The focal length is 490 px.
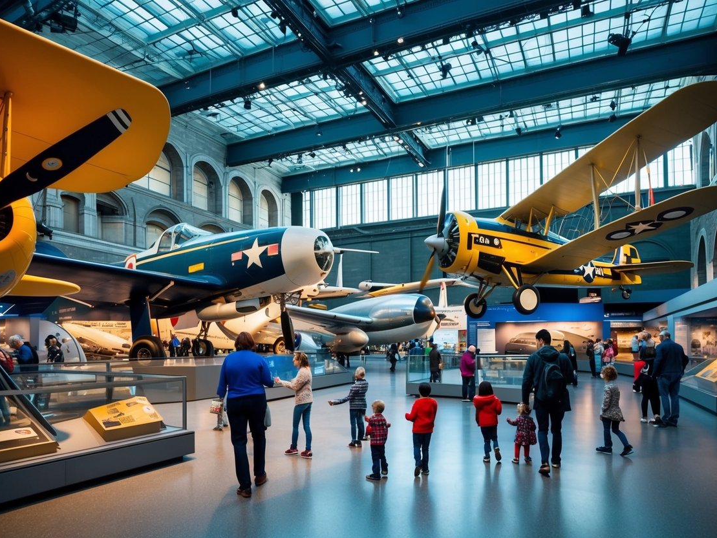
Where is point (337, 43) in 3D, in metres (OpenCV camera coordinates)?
(-0.76, -8.30, 17.88)

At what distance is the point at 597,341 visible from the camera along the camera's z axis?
773 inches

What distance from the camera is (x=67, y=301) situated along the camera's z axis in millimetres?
13979

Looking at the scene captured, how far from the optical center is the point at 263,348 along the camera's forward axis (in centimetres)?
1905

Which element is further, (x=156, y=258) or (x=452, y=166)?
(x=452, y=166)

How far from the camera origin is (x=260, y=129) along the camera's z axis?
97.3 feet

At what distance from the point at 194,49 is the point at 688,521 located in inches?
878

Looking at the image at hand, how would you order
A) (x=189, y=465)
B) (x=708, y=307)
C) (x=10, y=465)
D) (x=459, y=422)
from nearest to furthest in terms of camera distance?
1. (x=10, y=465)
2. (x=189, y=465)
3. (x=459, y=422)
4. (x=708, y=307)

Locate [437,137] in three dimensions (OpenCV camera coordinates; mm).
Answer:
(4912, -8183, 30126)

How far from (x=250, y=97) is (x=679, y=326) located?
21.1 m

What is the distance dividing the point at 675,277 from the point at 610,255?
3370 mm

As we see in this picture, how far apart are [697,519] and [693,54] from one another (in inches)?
776

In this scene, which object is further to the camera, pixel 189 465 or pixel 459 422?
pixel 459 422

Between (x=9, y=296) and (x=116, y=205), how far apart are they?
1547cm

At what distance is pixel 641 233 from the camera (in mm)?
7859

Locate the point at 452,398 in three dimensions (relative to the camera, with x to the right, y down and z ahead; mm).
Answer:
(2121, 2895, 10871)

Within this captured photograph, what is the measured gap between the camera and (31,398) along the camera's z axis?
14.7ft

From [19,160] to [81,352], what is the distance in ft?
27.4

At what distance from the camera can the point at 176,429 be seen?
5.42 meters

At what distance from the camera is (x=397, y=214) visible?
3476 cm

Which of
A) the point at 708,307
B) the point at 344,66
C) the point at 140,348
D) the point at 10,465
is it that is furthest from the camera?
the point at 344,66

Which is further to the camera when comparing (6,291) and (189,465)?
(189,465)

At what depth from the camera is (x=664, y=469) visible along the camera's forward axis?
5.04m
